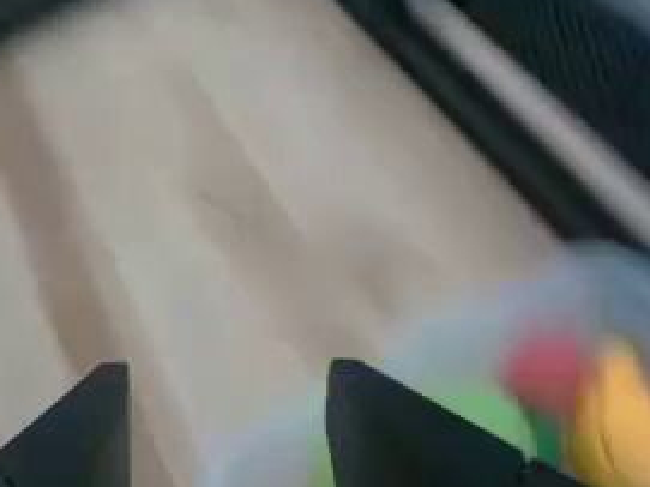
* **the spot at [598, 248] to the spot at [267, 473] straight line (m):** 0.18
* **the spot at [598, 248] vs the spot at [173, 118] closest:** spot at [598, 248]
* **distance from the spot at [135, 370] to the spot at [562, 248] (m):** 0.20
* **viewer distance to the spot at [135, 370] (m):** 0.36
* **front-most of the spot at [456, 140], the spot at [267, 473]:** spot at [267, 473]
